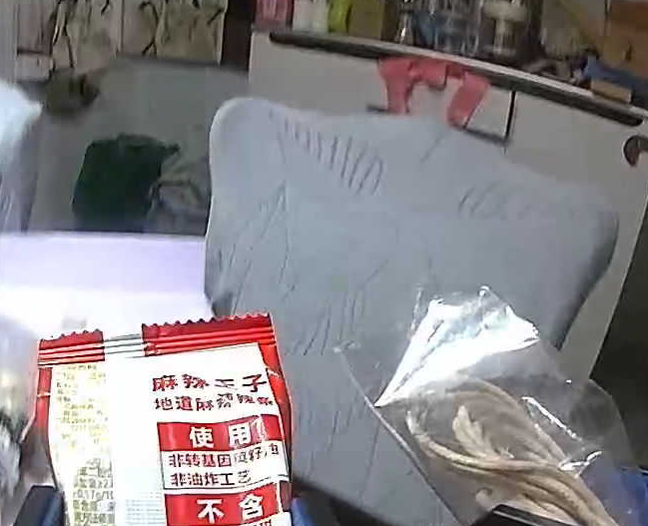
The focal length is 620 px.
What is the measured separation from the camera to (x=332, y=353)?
63.5cm

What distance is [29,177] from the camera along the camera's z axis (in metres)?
0.579

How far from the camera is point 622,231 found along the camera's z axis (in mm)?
1431

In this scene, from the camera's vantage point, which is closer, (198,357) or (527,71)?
(198,357)

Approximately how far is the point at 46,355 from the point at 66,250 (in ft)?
1.629

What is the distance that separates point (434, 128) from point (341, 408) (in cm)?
32.5

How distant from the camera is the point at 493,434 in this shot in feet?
0.444

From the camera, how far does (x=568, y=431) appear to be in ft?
0.461

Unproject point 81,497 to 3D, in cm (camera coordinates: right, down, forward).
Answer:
(-4.7, 4.6, 10.7)

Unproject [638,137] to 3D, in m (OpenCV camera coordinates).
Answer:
(0.789, -0.323, 1.354)

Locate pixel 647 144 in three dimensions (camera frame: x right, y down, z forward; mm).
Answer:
(813, -308, 1350)

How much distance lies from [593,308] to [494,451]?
5.051ft

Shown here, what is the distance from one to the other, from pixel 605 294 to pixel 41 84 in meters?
1.899

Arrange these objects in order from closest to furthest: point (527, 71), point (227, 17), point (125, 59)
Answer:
point (527, 71)
point (125, 59)
point (227, 17)

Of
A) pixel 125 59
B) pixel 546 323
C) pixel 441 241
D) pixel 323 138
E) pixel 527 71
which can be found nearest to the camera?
pixel 546 323

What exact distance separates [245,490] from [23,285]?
54.7 cm

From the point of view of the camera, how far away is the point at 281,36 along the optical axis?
1.726 metres

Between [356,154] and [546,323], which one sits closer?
[546,323]

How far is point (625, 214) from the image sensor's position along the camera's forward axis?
4.650 ft

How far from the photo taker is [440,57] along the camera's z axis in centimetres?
150.1

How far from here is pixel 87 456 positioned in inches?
4.52

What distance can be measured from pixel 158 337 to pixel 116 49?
234.9 centimetres

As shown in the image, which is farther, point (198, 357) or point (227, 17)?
point (227, 17)
